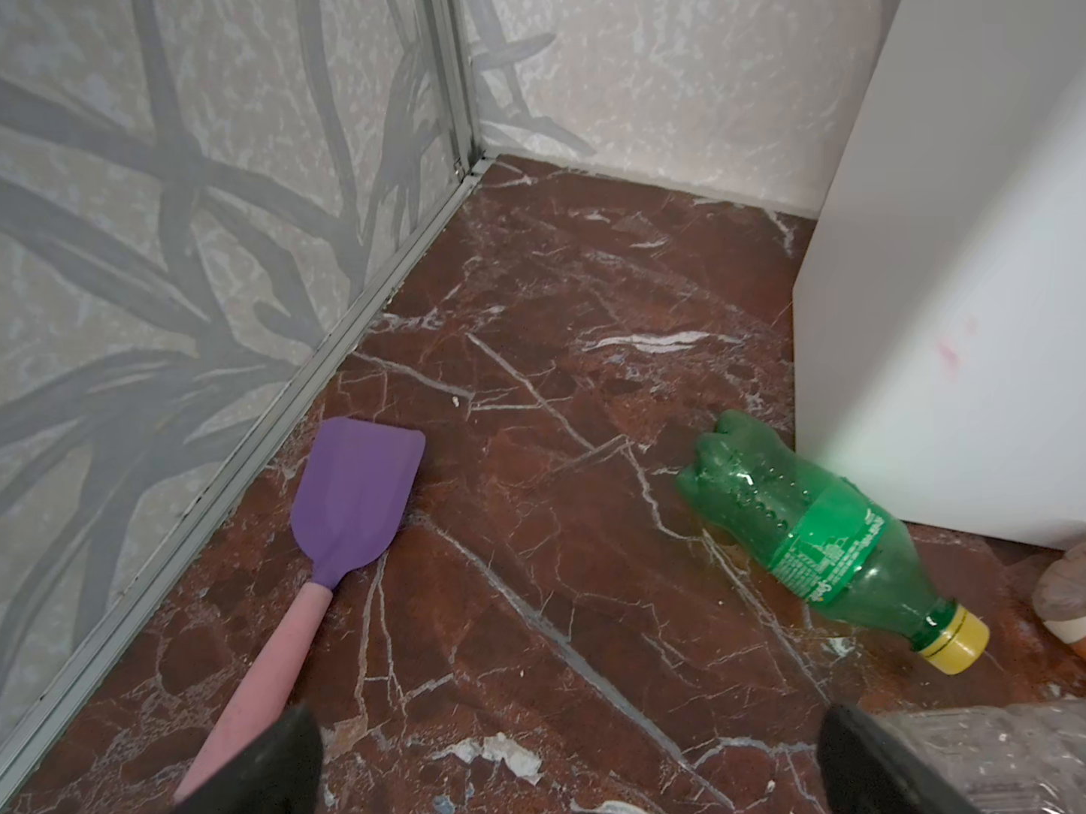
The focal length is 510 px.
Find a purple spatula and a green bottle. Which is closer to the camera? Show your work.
Purple spatula: at (355, 486), depth ≈ 31.2 cm
Green bottle: at (816, 533), depth ≈ 25.1 cm
Depths: 25.1 < 31.2
Closer to the camera: green bottle
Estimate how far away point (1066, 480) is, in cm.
24.7
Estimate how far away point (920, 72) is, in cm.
23.4
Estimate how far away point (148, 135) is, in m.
0.29
